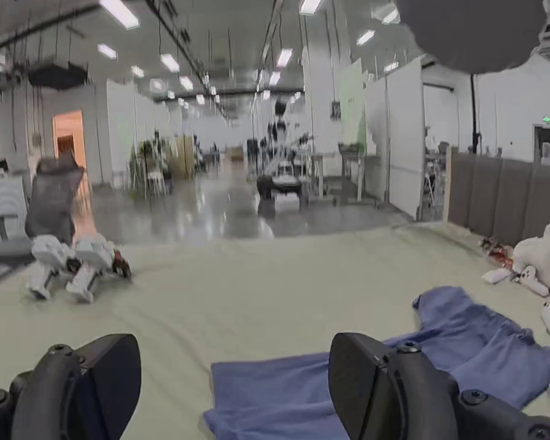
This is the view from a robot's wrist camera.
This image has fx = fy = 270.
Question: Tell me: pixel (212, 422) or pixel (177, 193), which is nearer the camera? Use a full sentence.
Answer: In the comparison between pixel (212, 422) and pixel (177, 193), the closer to the camera is pixel (212, 422).

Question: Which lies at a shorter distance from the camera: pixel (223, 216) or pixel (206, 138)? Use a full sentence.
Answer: Looking at pixel (223, 216) and pixel (206, 138), the camera sits closer to pixel (223, 216).

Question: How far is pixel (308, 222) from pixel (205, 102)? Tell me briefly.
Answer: From pixel (308, 222) to pixel (205, 102) it is 5.73m.

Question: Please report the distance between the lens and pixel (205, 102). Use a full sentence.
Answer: As far as I can tell, pixel (205, 102) is 7.14m from the camera.

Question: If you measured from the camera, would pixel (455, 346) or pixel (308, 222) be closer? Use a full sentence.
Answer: Comparing pixel (455, 346) and pixel (308, 222), the smaller distance from the camera belongs to pixel (455, 346).

